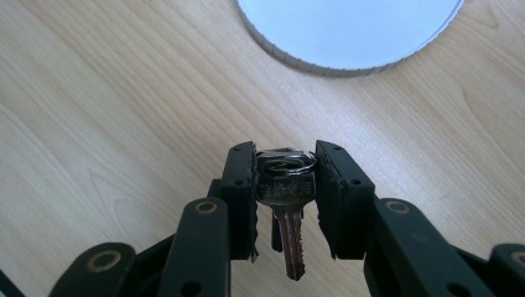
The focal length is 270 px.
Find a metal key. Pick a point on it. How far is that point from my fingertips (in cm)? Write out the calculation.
Where the fingertips would meet: at (283, 164), depth: about 11.2 cm
Metal key: at (285, 163), depth: about 10.0 cm
Ahead = object depth - fingertip depth = 10.0 - 11.2 = -1.2 cm
Right of the fingertips: about 0.0 cm
Down from the fingertips: about -0.1 cm
Total distance = sqrt(ahead^2 + right^2 + down^2) = sqrt((-1.2)^2 + 0.0^2 + (-0.1)^2) = 1.2 cm
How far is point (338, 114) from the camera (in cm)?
19.3
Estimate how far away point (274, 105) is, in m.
0.195
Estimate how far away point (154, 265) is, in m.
0.063
